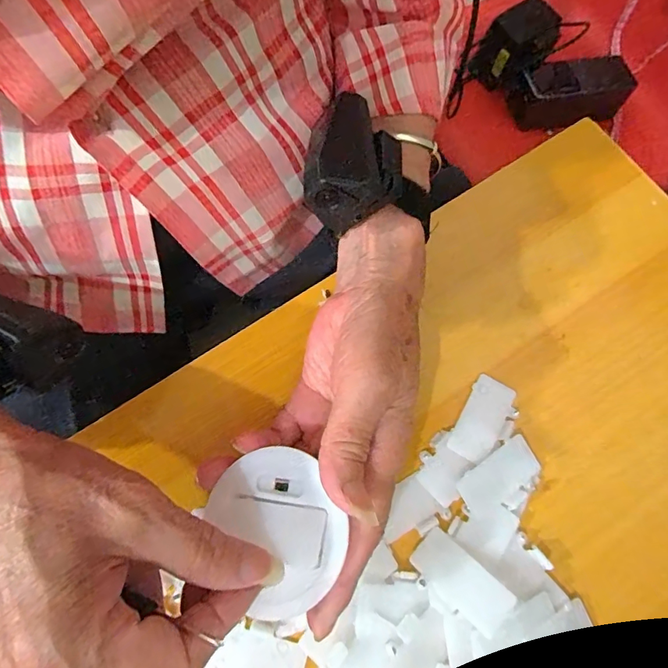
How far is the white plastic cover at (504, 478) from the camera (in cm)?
24.4
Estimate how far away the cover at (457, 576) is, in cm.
22.0
